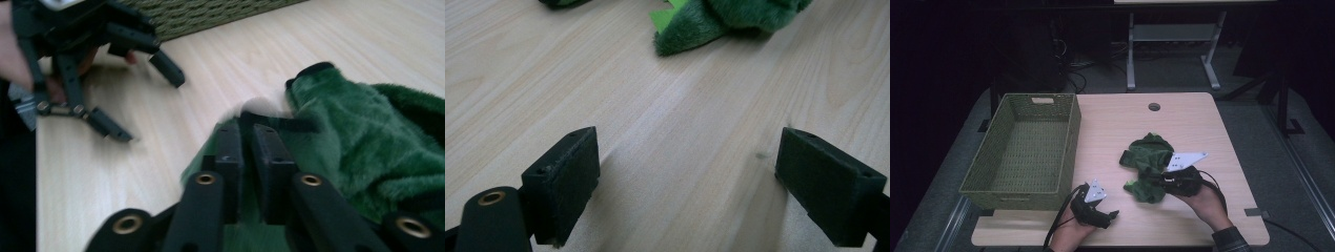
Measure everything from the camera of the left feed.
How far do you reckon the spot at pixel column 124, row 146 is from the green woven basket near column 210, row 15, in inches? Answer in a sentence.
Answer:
The estimated distance from the green woven basket near column 210, row 15 to the spot at pixel column 124, row 146 is 8.1 in.
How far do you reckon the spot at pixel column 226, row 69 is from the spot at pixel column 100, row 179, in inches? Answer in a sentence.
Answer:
The estimated distance from the spot at pixel column 100, row 179 to the spot at pixel column 226, row 69 is 6.9 in.
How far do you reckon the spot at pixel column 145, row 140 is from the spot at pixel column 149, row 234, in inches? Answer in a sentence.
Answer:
The estimated distance from the spot at pixel column 149, row 234 to the spot at pixel column 145, row 140 is 6.8 in.
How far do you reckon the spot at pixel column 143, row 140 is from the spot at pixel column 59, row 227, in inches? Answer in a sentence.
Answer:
The estimated distance from the spot at pixel column 59, row 227 to the spot at pixel column 143, row 140 is 3.6 in.
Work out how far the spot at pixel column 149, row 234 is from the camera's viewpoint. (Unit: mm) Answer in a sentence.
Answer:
From the lens, the spot at pixel column 149, row 234 is about 55 mm away.
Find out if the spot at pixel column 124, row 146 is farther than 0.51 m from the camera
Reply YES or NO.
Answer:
NO.
